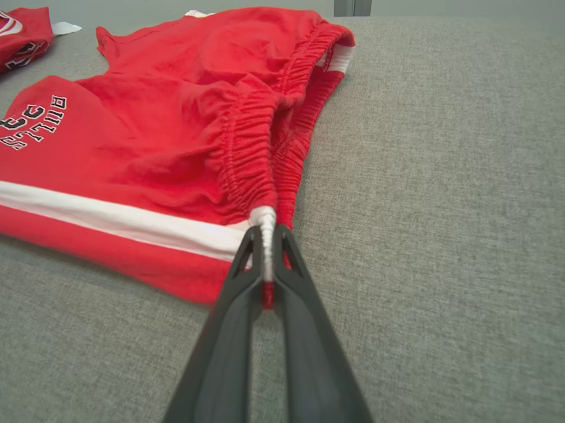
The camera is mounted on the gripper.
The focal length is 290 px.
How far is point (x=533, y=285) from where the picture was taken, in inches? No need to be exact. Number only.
5
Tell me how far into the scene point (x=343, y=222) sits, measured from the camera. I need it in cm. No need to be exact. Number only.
14
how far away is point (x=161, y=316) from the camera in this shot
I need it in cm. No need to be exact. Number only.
13
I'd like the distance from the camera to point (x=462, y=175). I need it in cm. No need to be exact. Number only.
15
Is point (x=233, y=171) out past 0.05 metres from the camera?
Yes.
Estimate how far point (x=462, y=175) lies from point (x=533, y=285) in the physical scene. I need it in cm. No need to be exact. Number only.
6
